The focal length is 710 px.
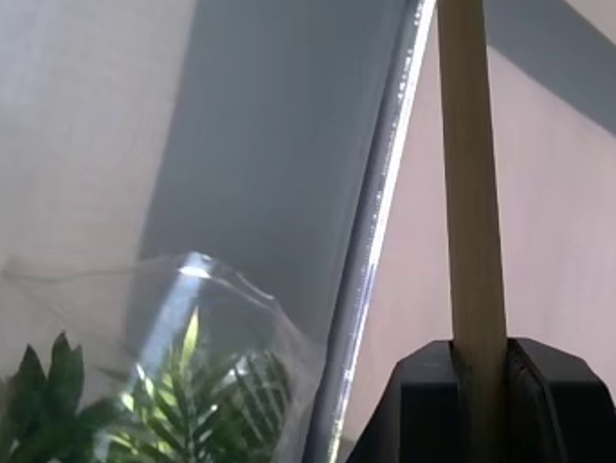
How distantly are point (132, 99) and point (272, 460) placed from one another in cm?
43.8

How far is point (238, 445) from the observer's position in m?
0.47

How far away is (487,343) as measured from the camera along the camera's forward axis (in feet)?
0.29

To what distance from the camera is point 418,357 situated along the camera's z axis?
0.284 ft

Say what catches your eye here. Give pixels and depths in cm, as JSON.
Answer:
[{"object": "chopstick", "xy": [460, 197], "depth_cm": 9.6}]

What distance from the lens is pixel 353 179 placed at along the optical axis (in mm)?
912

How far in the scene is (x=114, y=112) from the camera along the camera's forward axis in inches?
30.28

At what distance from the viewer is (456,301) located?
3.63 inches

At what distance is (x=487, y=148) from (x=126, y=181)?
0.71 metres

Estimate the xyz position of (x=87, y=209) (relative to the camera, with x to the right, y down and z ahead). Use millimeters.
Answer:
(-217, -19, 756)

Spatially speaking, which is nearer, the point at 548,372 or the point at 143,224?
the point at 548,372

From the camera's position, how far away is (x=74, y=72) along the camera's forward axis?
0.75m

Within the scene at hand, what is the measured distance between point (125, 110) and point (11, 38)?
0.379 feet

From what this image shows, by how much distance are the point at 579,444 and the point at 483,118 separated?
5.0 cm

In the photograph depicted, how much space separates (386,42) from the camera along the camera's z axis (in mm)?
935

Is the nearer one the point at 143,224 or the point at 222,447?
the point at 222,447

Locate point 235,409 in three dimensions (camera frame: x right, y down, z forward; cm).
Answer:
(-4.8, 12.0, 47.9)
